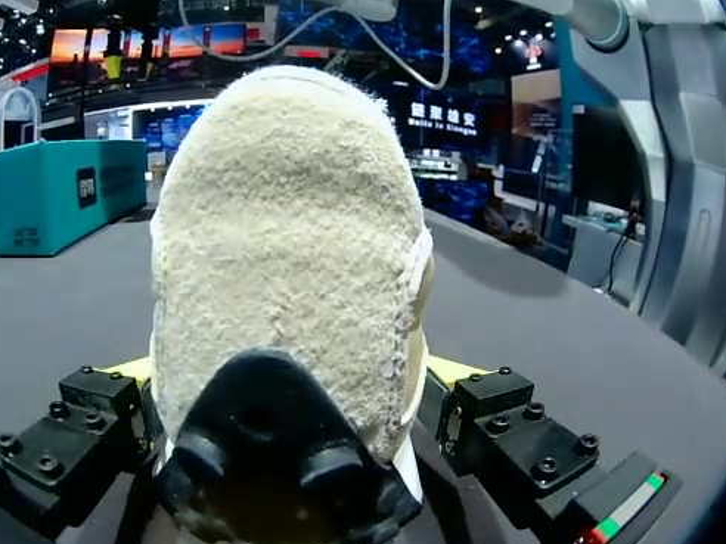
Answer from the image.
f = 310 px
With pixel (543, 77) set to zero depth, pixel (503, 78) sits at 0.6 meters.
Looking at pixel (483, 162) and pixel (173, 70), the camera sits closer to pixel (483, 162).
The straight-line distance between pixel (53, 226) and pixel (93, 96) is 5.5 meters.
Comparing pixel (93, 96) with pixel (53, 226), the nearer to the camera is pixel (53, 226).
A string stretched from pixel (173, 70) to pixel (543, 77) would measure 5.3 meters.
